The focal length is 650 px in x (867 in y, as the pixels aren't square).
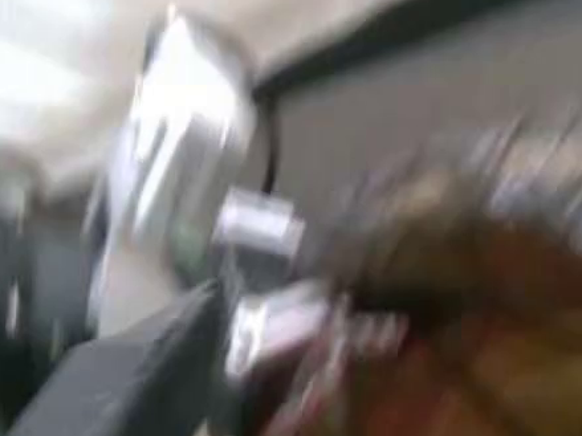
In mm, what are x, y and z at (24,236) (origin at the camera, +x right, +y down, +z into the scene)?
(-104, 7, 280)

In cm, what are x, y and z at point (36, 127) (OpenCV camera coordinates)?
(-18.3, -4.7, 52.1)

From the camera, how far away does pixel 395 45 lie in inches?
24.47

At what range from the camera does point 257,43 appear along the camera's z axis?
0.532m

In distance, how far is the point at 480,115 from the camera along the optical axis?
0.681 m

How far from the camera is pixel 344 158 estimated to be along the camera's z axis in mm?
695

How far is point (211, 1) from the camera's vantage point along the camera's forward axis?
49.5 centimetres

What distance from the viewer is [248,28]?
1.702 ft

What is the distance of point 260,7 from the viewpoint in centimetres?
51.0

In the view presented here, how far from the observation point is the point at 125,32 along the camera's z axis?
491mm

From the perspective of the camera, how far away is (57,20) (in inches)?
18.89
